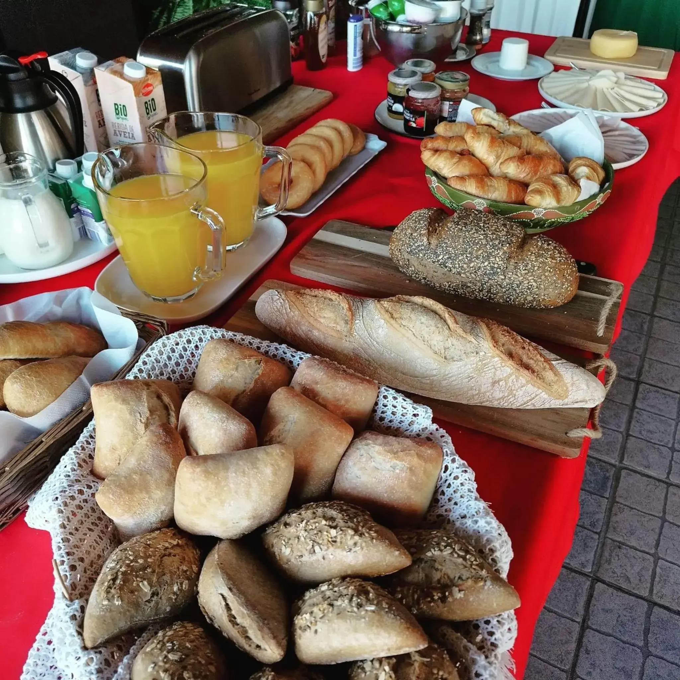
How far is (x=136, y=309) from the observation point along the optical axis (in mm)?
926

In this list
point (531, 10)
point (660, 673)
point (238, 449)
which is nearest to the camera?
point (238, 449)

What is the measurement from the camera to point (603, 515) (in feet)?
5.10

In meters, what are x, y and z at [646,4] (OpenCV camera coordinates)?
(1.48, -1.62, 2.81)

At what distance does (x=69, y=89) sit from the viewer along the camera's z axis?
3.43 ft

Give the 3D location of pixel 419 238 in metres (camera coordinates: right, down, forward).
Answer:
(0.13, -0.17, 0.95)

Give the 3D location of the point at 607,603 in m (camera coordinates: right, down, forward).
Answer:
(0.64, 0.63, 1.38)

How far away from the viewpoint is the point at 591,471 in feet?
5.44

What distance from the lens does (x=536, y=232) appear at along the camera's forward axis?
3.66 ft

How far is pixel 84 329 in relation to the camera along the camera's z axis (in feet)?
2.63

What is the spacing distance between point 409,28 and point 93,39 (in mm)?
1790

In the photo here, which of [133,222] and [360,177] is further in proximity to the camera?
[360,177]

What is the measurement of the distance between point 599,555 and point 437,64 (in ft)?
4.85

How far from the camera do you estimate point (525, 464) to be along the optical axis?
2.42 ft

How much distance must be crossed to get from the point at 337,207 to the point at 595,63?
1173 mm

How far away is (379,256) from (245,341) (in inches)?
14.8

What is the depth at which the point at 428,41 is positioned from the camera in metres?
1.62

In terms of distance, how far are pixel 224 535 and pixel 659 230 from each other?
275 centimetres

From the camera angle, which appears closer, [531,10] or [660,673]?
[660,673]

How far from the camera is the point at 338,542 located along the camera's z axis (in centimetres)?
50

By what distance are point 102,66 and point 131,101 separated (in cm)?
9

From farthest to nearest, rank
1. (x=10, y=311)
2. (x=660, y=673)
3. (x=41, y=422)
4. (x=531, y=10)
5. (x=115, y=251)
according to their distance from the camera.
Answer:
(x=531, y=10) > (x=660, y=673) > (x=115, y=251) > (x=10, y=311) > (x=41, y=422)

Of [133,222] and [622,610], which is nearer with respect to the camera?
[133,222]
